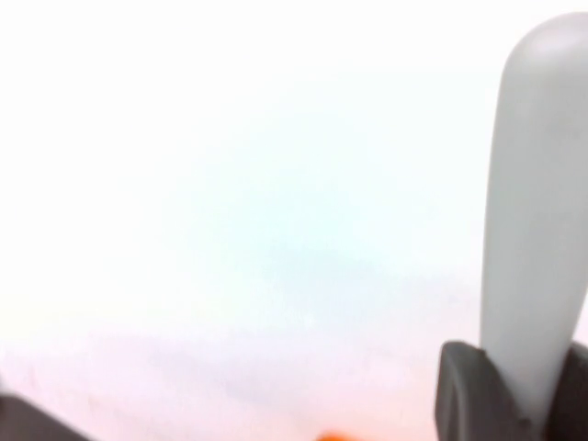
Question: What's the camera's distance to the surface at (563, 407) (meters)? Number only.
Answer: 0.109

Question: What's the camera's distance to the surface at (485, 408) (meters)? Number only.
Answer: 0.088

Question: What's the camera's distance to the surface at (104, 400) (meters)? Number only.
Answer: 0.421

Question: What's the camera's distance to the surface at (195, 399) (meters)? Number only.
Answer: 0.379

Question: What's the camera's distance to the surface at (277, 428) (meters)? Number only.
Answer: 0.356

